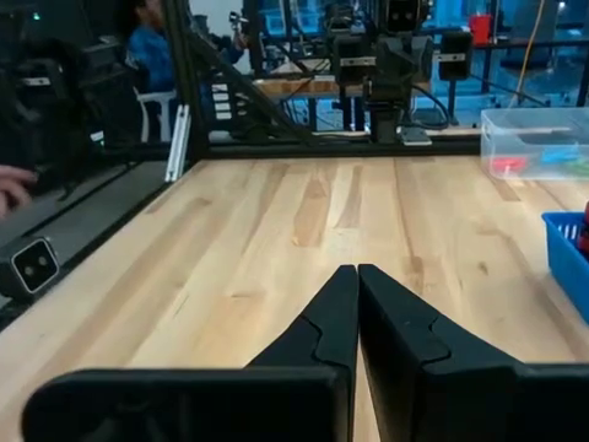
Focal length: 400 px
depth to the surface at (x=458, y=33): 525 mm.
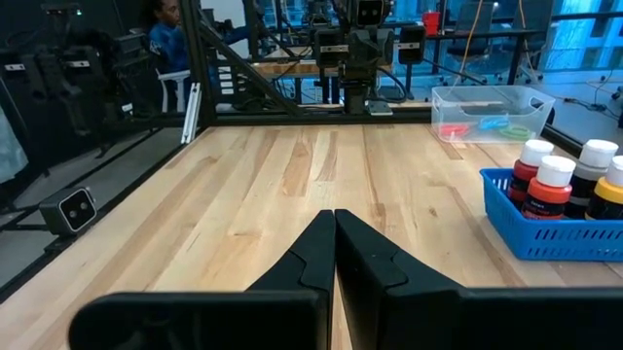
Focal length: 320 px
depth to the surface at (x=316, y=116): 747 mm.
